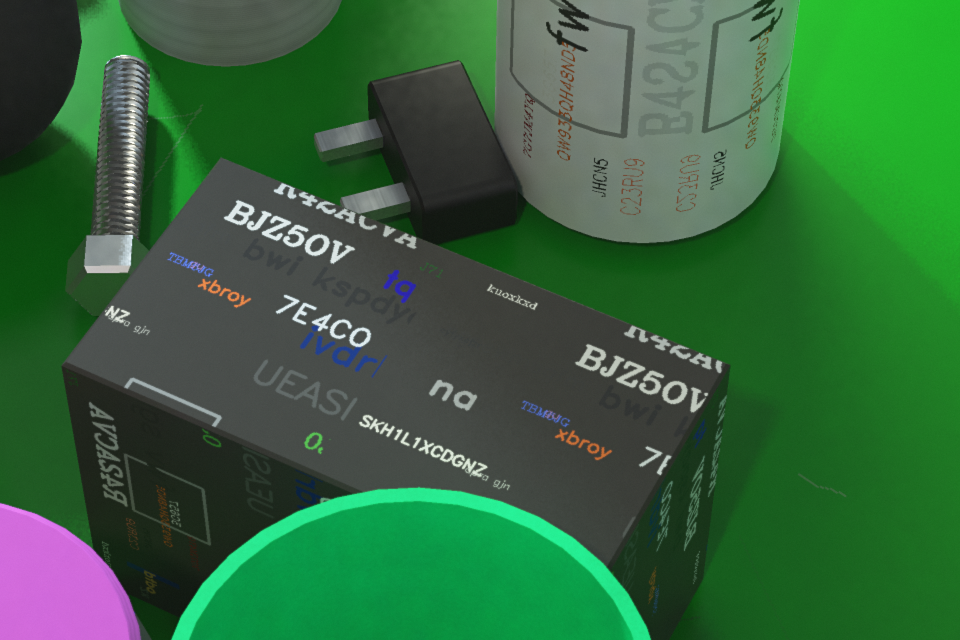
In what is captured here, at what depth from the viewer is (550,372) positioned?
1.886 feet

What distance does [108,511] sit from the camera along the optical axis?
61.2cm

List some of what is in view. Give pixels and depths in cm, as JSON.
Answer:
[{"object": "charger", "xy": [430, 155], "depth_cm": 69.4}, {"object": "box", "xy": [373, 390], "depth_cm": 57.2}]

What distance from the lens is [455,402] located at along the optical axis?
0.57 m

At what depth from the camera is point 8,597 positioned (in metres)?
0.52

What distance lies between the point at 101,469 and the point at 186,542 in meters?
0.02

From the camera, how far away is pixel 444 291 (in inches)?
23.13

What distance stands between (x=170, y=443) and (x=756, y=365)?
0.16m

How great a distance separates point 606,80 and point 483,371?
0.10 m

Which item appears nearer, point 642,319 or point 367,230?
point 367,230

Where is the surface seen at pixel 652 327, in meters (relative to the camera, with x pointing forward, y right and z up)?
(0.685, 0.041, -0.002)

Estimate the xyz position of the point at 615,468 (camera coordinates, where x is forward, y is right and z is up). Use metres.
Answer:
(0.560, 0.027, -0.029)

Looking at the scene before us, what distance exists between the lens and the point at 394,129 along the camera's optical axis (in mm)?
700

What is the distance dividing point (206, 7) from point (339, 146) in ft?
0.17

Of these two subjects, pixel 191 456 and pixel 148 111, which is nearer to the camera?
pixel 191 456

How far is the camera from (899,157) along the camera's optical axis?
719 millimetres

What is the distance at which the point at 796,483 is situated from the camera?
0.66 meters

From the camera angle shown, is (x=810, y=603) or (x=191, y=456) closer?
(x=191, y=456)
